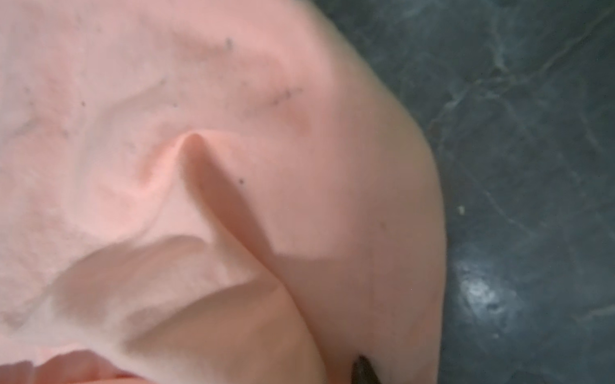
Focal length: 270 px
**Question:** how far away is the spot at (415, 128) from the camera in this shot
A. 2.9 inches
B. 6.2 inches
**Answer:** A

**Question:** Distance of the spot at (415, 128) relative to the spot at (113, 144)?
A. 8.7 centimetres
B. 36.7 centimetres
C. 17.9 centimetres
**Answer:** A

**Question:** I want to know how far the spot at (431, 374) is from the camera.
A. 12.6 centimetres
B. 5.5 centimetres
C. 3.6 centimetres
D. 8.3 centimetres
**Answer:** D

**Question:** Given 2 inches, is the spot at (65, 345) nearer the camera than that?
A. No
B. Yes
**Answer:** A

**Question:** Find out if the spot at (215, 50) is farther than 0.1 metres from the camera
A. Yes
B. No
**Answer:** B

